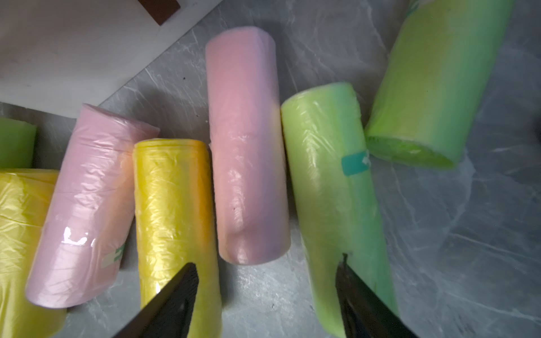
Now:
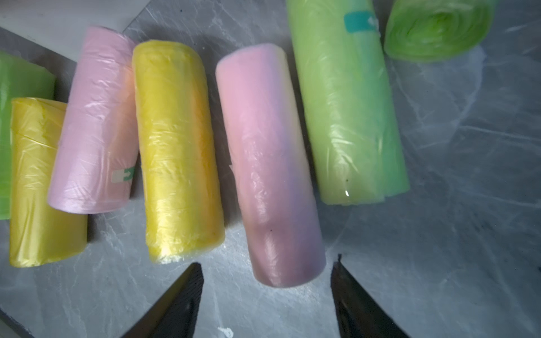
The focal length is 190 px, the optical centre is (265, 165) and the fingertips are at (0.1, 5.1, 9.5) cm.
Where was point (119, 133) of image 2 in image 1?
[113, 218]
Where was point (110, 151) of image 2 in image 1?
[101, 238]
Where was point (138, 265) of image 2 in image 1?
out of view
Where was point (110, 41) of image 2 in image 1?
[108, 128]
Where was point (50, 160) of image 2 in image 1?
[30, 241]
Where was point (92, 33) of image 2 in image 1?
[88, 117]
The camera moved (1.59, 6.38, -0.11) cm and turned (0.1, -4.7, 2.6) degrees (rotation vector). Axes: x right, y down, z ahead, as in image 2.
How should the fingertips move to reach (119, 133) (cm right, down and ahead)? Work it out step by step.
Match in image 1: (113, 218)
Lens distortion: small
Without the rotation = (113, 218) rotated by (-0.1, 4.7, -2.6) degrees = (139, 221)
Shift in y = 221 - 133 = 88 px
Pixels from centre = 221 - 165 = 56 px
Depth = (focal length * move down - pixels from centre * move ahead) / shift = (190 * 6.38 - 56 * (-0.11)) / 88 = (1212.2 - (-6.16)) / 88 = 1218.36 / 88 = 13.8 cm
Right of the camera = (x - centre x) * depth / focal length = (119 - 265) * 13.8 / 190 = -10.6 cm
Down from the camera = (y - centre y) * depth / focal length = (133 - 165) * 13.8 / 190 = -2.3 cm
From the fingertips = (right, down, depth) - fingertips = (-10.6, -2.3, 13.8) - (0.1, 5.1, 9.5) = (-10.7, -7.4, 4.3) cm
Would closing now pinch that exact spot? no
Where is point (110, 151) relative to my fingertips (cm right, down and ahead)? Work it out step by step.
Match in image 1: (101, 238)
Lens distortion: small
Without the rotation = (101, 238) rotated by (-0.1, 4.7, -2.6) degrees = (130, 240)
Shift in y = 240 - 151 = 89 px
Pixels from centre = 240 - 165 = 75 px
Depth = (focal length * move down - pixels from centre * move ahead) / shift = (190 * 6.38 - 75 * (-0.11)) / 89 = (1212.2 - (-8.25)) / 89 = 1220.45 / 89 = 13.7 cm
Right of the camera = (x - centre x) * depth / focal length = (110 - 265) * 13.7 / 190 = -11.2 cm
Down from the camera = (y - centre y) * depth / focal length = (151 - 165) * 13.7 / 190 = -1.0 cm
From the fingertips = (right, down, depth) - fingertips = (-11.2, -1.0, 13.7) - (0.1, 5.1, 9.5) = (-11.3, -6.1, 4.2) cm
Would closing now pinch that exact spot? no
